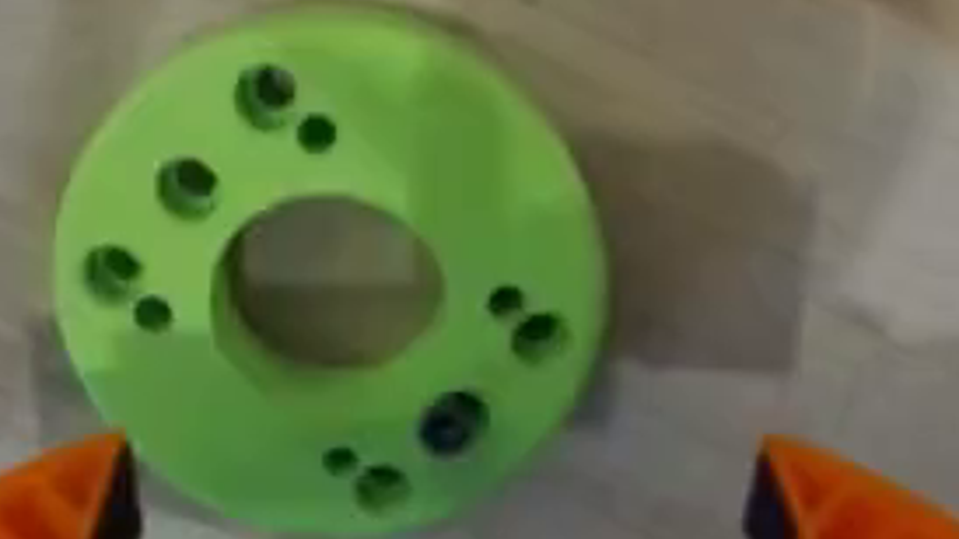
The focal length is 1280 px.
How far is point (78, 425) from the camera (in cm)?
23.7
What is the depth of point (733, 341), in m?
0.23
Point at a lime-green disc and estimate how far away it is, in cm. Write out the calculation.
Location: (330, 103)
Edge pixels: (140, 84), (521, 465)
Apparent size = √((521 − 140)² + (465 − 84)²) = 539 px
Real size ≈ 8.5 cm
Distance = focal length × real size ÷ apparent size = 1280 × 8.5 ÷ 539 = 20.2 cm
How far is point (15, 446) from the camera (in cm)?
23.9
